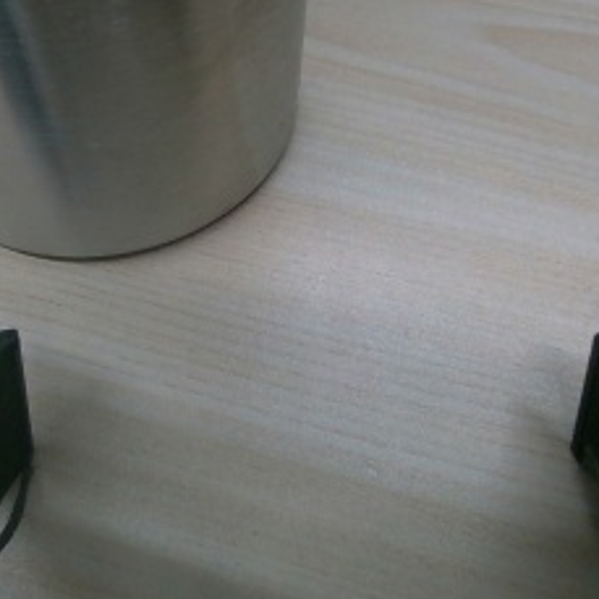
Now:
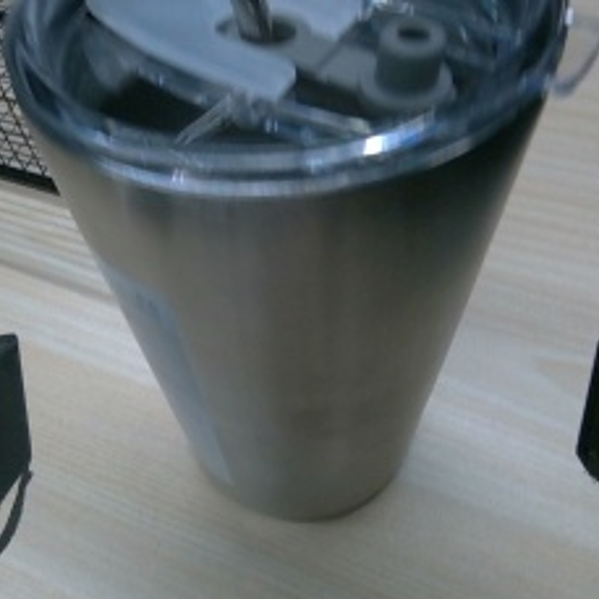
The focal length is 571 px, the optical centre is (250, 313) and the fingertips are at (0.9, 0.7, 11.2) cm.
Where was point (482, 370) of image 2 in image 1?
[401, 42]
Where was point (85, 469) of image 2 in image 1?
out of view
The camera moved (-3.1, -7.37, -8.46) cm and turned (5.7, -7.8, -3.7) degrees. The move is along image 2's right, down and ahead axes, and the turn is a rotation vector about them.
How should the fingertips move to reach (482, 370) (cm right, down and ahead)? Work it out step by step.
Same point in image 1: (401, 42)
Lens distortion: small
Corrected for the turn = (401, 42) rotated by (-5.7, 7.8, 3.7) degrees = (495, 110)
Shift in y = 110 - 370 = -260 px
Pixels from centre = 110 - 313 = -203 px
Depth = (focal length * move down - pixels from centre * move ahead) / shift = (571 * (-7.37) - (-203) * (-8.46)) / (-260) = (-4208.27 - 1717.38) / (-260) = -5925.65 / (-260) = 22.8 cm
Right of the camera = (x - centre x) * depth / focal length = (482 - 250) * 22.8 / 571 = 9.3 cm
Down from the camera = (y - centre y) * depth / focal length = (370 - 313) * 22.8 / 571 = 2.3 cm
Offset = (right, down, depth) - fingertips = (9.3, 2.3, 22.8) - (0.9, 0.7, 11.2) = (8.4, 1.6, 11.6) cm
Between the fingers? no
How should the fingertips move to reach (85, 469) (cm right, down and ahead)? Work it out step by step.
Same point in image 1: out of view, so can't triangulate
Estimated depth: about 22.0 cm
Right of the camera = (x - centre x) * depth / focal length = (85 - 250) * 22.0 / 571 = -6.4 cm
Down from the camera = (y - centre y) * depth / focal length = (469 - 313) * 22.0 / 571 = 6.0 cm
Offset = (right, down, depth) - fingertips = (-6.4, 6.0, 22.0) - (0.9, 0.7, 11.2) = (-7.3, 5.3, 10.8) cm
Between the fingers? no
